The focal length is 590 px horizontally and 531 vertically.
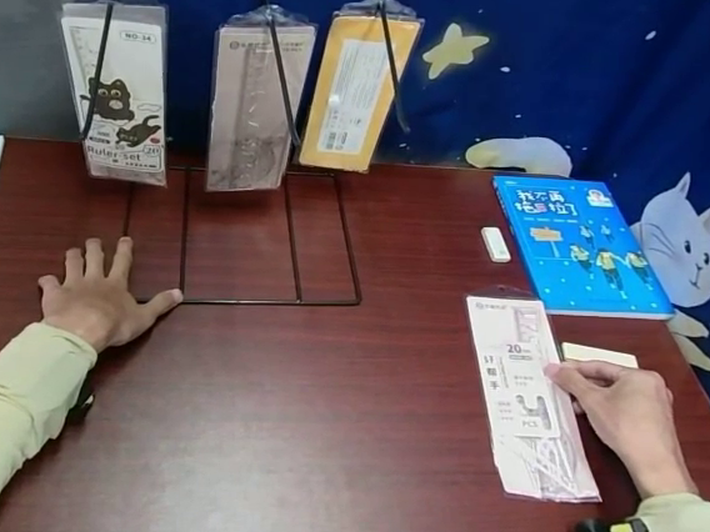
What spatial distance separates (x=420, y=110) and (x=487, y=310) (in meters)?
0.263

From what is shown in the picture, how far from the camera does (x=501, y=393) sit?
614 mm

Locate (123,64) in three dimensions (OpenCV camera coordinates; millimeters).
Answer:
(-199, -193, 472)

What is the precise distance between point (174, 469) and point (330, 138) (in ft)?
1.274

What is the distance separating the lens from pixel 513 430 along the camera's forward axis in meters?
0.592

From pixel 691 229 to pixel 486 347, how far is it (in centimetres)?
26.4

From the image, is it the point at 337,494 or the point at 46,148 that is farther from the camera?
the point at 46,148

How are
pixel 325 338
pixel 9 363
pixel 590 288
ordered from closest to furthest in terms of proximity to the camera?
pixel 9 363
pixel 325 338
pixel 590 288

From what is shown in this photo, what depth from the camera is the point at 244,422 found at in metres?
0.540

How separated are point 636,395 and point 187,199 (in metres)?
0.491

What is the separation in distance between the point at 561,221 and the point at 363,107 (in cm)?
32.0

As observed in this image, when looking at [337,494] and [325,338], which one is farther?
[325,338]

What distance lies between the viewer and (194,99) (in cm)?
60.6

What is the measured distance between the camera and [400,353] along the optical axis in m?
0.622

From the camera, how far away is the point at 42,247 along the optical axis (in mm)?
579

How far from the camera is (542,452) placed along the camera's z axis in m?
0.583

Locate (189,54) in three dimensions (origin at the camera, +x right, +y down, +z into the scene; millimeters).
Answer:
(-163, -234, 553)

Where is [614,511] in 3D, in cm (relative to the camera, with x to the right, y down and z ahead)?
(21.3, 22.5, 56.2)

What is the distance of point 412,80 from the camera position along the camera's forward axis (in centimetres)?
64.8

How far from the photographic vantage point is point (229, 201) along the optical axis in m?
0.683

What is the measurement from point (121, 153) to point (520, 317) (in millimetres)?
461

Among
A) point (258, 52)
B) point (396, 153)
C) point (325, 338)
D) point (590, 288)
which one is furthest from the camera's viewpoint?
point (396, 153)

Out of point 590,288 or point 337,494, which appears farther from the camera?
point 590,288
